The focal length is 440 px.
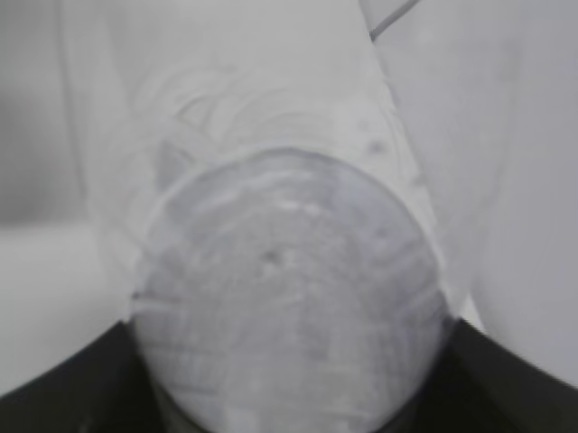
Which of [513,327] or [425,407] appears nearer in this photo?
[425,407]

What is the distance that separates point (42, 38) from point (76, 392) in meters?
0.21

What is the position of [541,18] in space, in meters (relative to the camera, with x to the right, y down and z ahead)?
(0.158, -0.115, 0.282)

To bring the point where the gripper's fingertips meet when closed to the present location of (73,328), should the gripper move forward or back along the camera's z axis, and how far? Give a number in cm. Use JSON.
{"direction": "forward", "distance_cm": 6.8}

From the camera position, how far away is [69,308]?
0.19m

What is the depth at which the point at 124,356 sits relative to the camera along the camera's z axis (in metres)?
0.08

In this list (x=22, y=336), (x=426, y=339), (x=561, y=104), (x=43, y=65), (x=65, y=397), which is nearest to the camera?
(x=65, y=397)

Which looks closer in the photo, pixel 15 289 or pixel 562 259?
pixel 15 289

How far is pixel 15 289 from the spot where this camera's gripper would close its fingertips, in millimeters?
126

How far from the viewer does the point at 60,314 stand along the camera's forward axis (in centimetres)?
18.8

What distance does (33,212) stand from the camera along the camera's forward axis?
19.5 centimetres

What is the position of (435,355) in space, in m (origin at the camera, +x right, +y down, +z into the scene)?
(0.025, 0.027, 0.079)

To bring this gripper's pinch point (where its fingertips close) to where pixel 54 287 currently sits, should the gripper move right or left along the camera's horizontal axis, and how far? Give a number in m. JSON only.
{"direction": "left", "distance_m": 0.099}

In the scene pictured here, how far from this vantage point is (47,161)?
206 mm

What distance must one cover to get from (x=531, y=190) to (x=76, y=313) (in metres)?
0.28

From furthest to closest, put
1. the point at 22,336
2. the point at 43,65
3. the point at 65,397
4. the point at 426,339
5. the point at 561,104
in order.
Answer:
the point at 561,104
the point at 43,65
the point at 22,336
the point at 426,339
the point at 65,397

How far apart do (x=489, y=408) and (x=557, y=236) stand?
10.35 inches

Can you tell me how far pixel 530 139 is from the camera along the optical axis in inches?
11.62

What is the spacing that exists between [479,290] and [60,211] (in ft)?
0.91

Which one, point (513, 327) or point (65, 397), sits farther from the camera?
point (513, 327)

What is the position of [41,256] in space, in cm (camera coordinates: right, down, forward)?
(-10.6, 2.4, 19.0)

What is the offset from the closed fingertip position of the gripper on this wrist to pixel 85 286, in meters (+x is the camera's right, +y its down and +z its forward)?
(-0.090, 0.013, 0.077)

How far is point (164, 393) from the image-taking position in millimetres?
86

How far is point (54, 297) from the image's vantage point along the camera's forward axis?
0.618 ft

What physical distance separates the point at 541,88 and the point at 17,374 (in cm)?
32.1

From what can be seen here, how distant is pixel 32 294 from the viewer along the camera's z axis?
0.603 ft

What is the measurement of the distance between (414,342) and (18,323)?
161 mm
